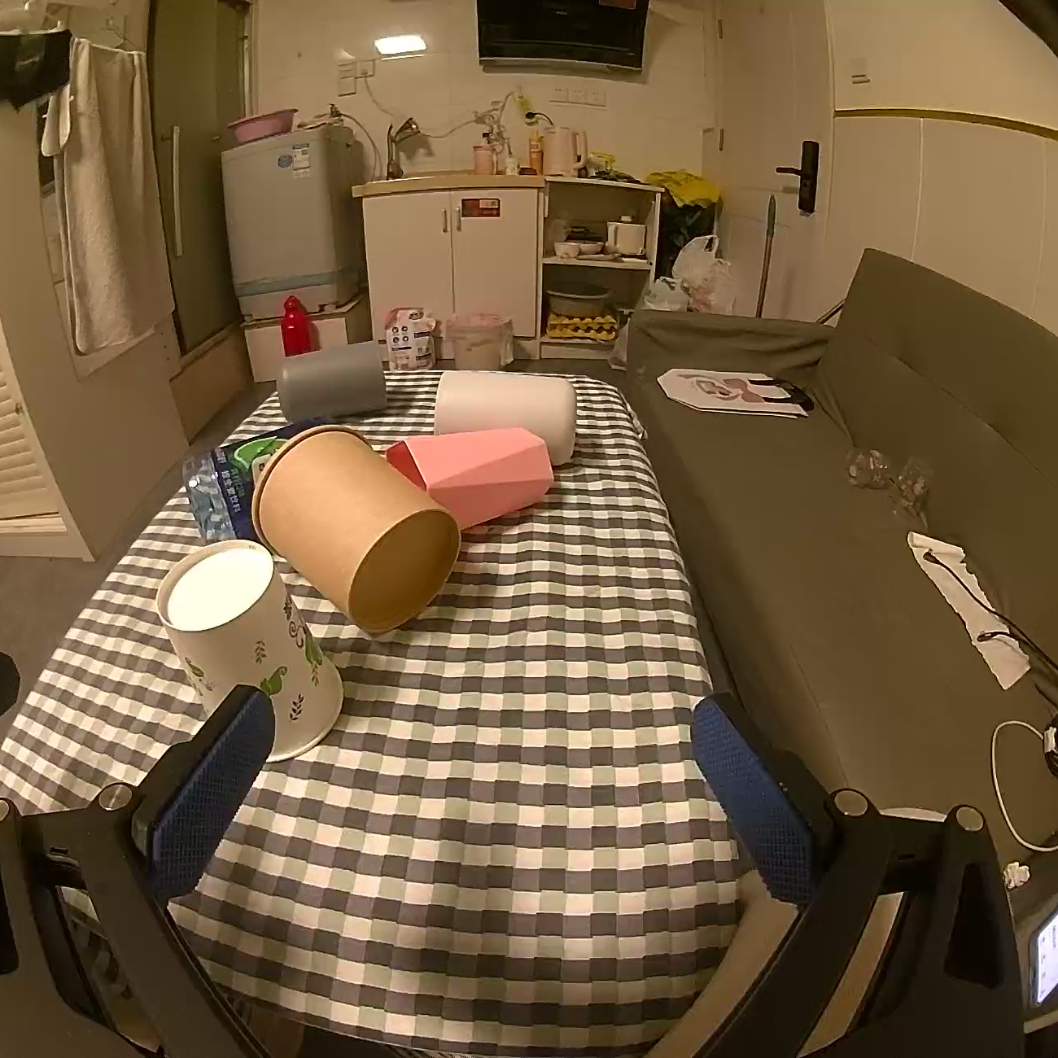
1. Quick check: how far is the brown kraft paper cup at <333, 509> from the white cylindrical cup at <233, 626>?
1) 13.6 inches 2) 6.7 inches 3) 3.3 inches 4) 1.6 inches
3
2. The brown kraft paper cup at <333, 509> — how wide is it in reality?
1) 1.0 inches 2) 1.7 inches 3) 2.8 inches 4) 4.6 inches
3
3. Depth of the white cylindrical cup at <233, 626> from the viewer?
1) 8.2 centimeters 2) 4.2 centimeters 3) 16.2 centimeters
3
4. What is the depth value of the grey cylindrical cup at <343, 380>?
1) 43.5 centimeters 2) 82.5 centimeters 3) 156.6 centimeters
1
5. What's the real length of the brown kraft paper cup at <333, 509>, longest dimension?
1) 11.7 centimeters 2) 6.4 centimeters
1
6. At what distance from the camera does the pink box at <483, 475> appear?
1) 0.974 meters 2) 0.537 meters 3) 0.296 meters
3
